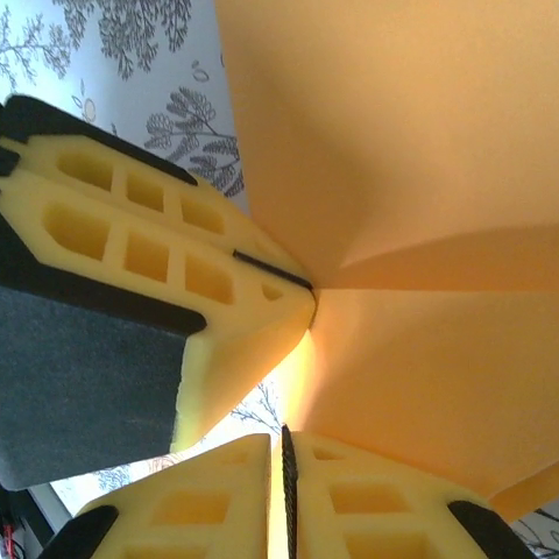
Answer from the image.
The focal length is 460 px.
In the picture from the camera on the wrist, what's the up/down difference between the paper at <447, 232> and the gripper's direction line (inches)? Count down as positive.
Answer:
-2
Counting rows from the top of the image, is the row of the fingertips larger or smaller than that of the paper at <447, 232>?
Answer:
larger
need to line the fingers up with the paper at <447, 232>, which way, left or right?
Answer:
right
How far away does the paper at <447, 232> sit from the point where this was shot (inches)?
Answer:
3
